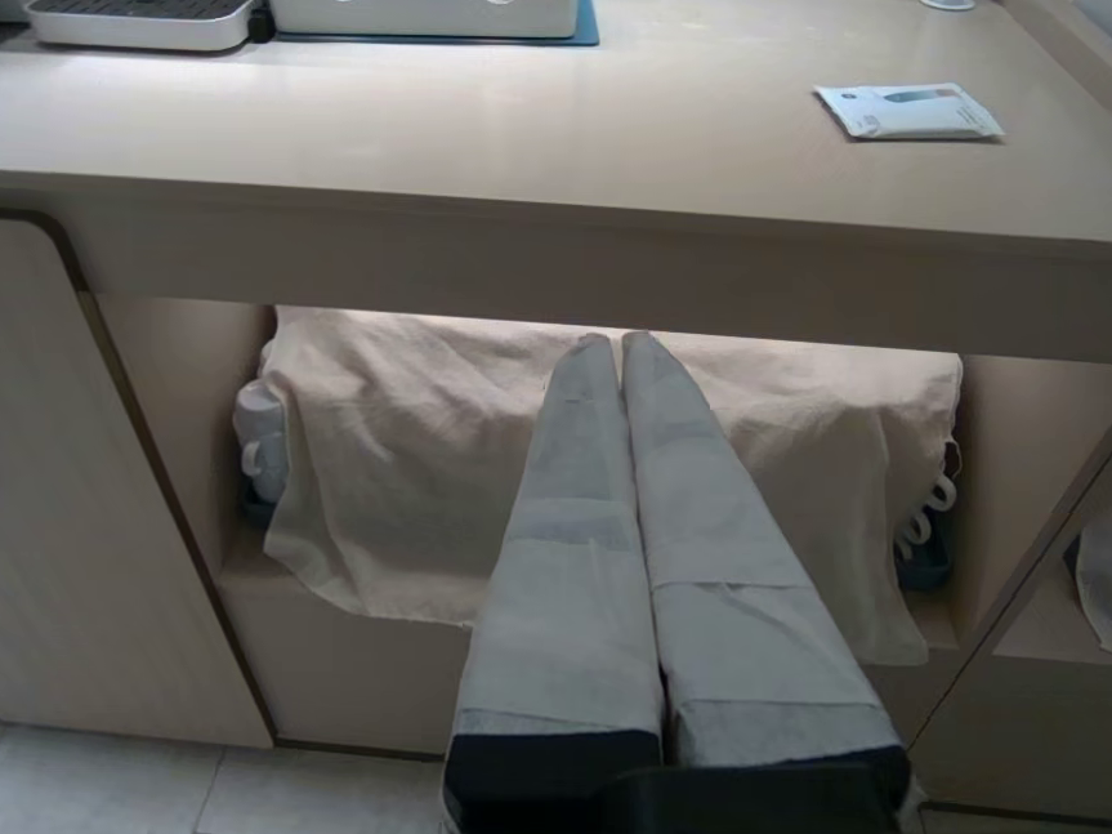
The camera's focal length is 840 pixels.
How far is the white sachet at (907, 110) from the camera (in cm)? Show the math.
Real size ≈ 12.4 cm
Edges: (833, 110), (987, 110)
Size in the image = 987 - 833 = 154 px
Depth = focal length × real size / size in the image = 840 × 12.4 / 154 = 67.6 cm
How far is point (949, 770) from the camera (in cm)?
107.9
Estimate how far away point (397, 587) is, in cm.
93.1
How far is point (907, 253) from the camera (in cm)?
56.2
